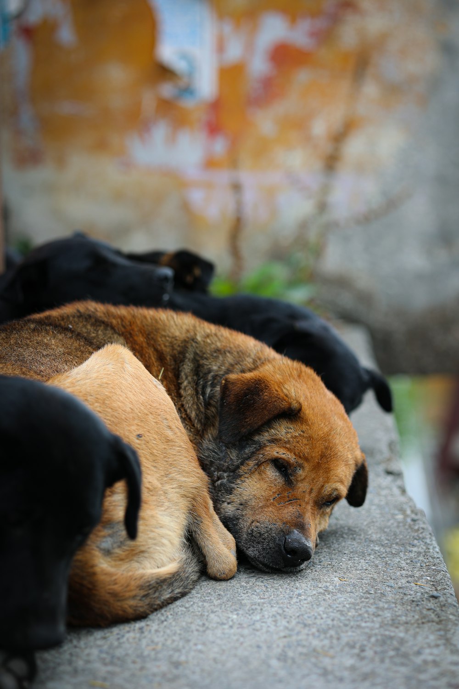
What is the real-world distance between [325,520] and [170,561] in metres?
1.08

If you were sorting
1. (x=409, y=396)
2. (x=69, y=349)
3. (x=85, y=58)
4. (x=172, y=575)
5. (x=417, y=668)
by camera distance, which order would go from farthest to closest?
(x=409, y=396), (x=85, y=58), (x=69, y=349), (x=172, y=575), (x=417, y=668)

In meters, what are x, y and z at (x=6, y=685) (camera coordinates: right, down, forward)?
(-0.69, 1.05, 2.07)

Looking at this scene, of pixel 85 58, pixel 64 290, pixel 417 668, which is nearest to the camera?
pixel 417 668

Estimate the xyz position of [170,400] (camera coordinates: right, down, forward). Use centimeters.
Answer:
(-31, 30, 360)

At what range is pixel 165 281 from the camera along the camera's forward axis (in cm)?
589

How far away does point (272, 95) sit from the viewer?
30.0ft

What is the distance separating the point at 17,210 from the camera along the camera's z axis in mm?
9180

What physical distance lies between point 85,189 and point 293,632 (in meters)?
7.70

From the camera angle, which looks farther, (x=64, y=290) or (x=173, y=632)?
(x=64, y=290)

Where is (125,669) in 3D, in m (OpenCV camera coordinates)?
(-0.36, 1.13, 2.33)

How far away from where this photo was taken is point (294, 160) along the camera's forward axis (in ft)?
30.8

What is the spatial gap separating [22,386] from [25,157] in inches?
295

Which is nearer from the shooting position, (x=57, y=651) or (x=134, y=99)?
(x=57, y=651)

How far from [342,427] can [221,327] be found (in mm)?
1168

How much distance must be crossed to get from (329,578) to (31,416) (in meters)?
1.71

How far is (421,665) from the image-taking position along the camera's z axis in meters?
2.37

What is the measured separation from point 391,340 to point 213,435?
6571 mm

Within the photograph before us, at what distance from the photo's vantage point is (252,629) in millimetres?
2637

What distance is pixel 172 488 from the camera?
309 centimetres

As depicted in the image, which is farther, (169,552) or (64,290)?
(64,290)

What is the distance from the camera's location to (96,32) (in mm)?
8789

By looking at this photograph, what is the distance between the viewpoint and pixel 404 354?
9.88 metres
